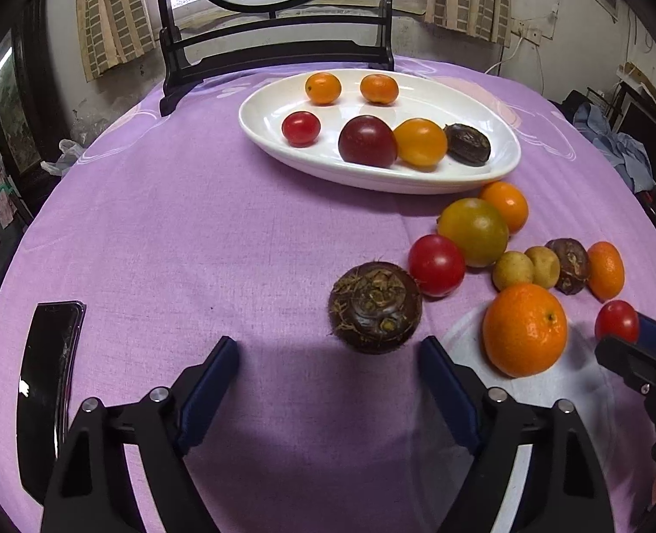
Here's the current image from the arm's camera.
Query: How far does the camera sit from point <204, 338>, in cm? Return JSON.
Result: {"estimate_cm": 11.7}
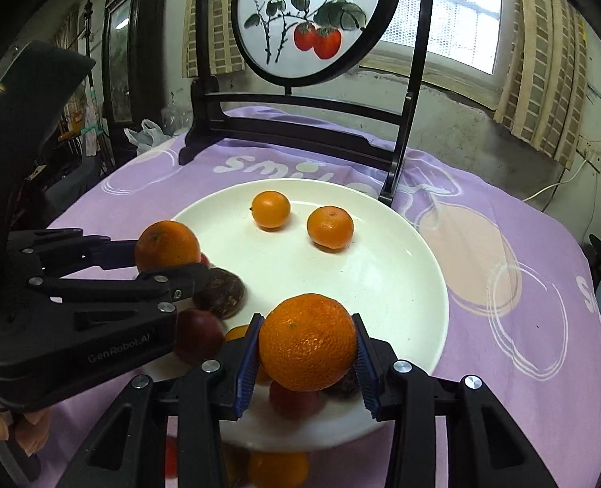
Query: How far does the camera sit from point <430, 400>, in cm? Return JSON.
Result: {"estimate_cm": 5.2}
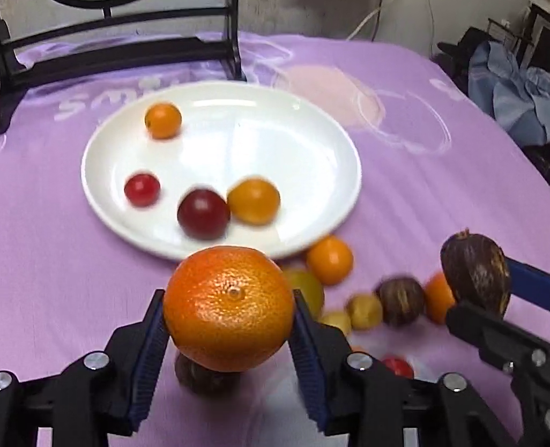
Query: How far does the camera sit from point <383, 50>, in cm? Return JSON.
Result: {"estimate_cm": 56.8}
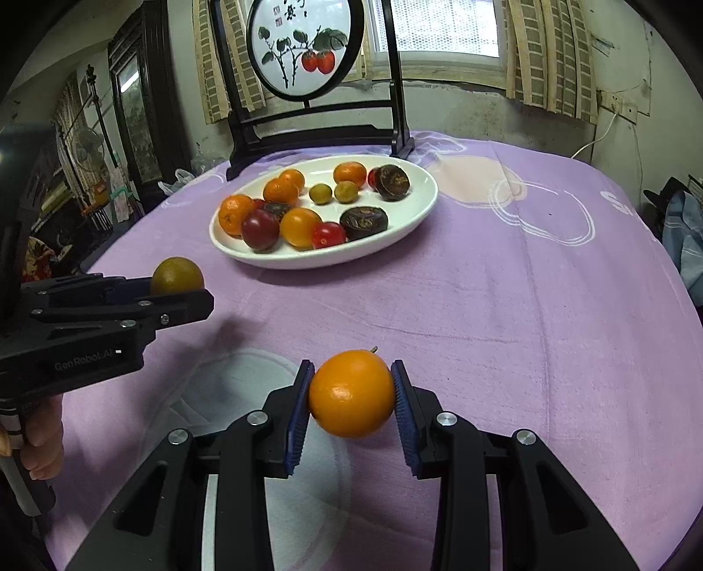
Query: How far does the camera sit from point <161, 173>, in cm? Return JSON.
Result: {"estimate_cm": 116.3}
